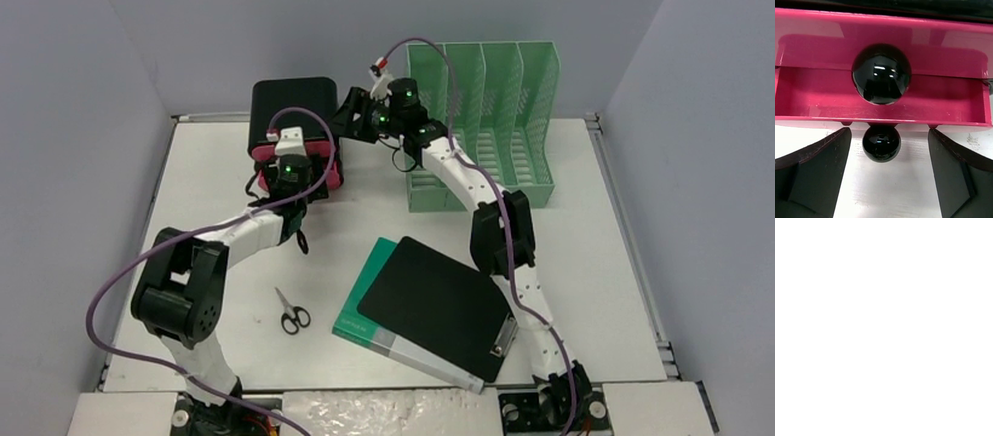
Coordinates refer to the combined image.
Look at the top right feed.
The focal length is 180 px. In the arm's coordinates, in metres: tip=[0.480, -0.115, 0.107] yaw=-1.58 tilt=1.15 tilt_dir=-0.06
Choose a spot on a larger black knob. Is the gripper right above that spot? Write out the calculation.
Larger black knob: pixel (881, 79)
Where the gripper would land: (889, 131)
Gap right in the image ~ -0.008 m
Gap up in the image ~ 0.012 m
Image right, in the arm's axes = (cos(yaw), sin(yaw)) = (cos(-1.58), sin(-1.58)) = (-0.009, -1.000)
Image up, in the arm's axes = (-sin(yaw), cos(yaw)) = (1.000, -0.009)
Move = gap right * image right + gap up * image up = -0.008 * (-0.009, -1.000) + 0.012 * (1.000, -0.009) = (0.012, 0.008) m
New position = tip + move = (0.480, -0.115) + (0.012, 0.008) = (0.492, -0.107) m
Distance to move = sqrt(0.012**2 + 0.008**2) = 0.014 m
Lined up (within 0.02 m)? 0.014 < 0.02, so yes
